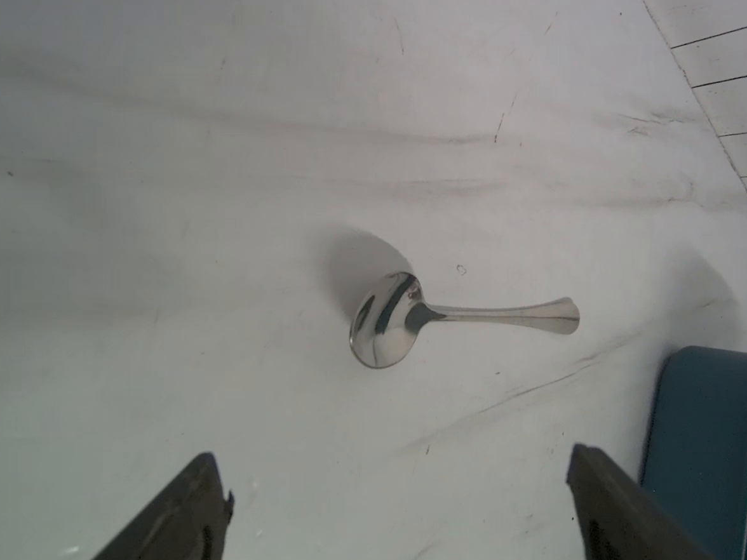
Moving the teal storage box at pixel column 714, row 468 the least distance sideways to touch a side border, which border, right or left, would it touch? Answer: right
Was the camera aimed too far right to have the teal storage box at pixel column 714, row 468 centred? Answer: no
